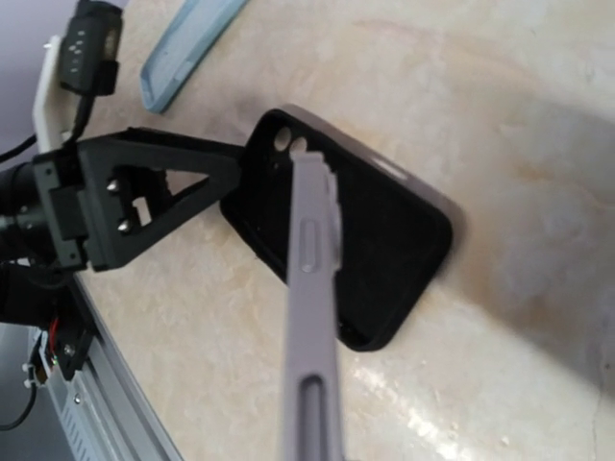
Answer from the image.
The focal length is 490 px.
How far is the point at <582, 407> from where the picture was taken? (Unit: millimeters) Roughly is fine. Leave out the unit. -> 157
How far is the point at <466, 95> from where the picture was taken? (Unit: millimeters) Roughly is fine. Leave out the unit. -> 217
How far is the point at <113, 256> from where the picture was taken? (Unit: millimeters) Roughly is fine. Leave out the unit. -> 236
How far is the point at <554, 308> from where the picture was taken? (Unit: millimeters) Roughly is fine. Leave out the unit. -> 172
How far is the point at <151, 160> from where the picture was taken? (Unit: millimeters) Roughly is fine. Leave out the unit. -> 235
